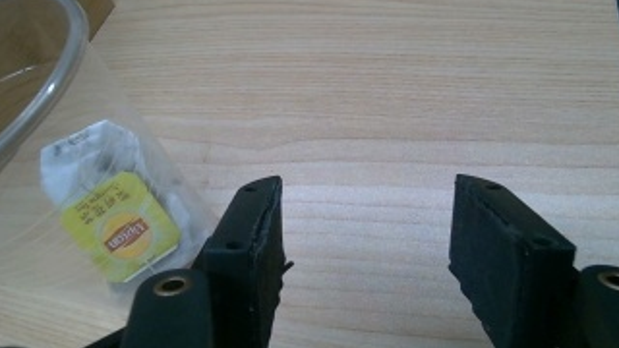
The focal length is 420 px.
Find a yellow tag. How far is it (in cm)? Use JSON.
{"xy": [120, 227], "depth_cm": 14.2}
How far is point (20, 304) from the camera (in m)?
0.167
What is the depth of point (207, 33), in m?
0.238
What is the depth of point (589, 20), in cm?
18.3
